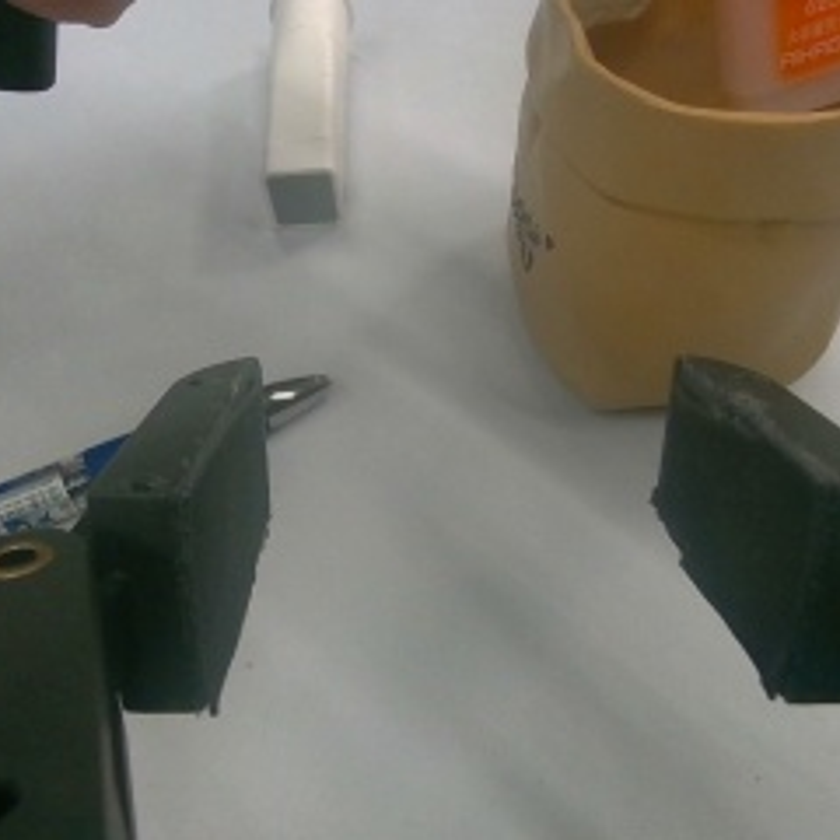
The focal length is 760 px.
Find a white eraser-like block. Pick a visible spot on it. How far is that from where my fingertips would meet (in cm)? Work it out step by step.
Where the fingertips would meet: at (472, 464), depth ≈ 11.2 cm
White eraser-like block: at (295, 162), depth ≈ 19.3 cm
Ahead = object depth - fingertip depth = 19.3 - 11.2 = 8.1 cm
Right of the fingertips ≈ -3.8 cm
Down from the fingertips ≈ -7.2 cm
Distance = sqrt(ahead^2 + right^2 + down^2) = sqrt(8.1^2 + (-3.8)^2 + (-7.2)^2) = 11.5 cm
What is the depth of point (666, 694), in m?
0.135
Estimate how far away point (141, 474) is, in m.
0.075
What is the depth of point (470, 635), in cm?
14.3
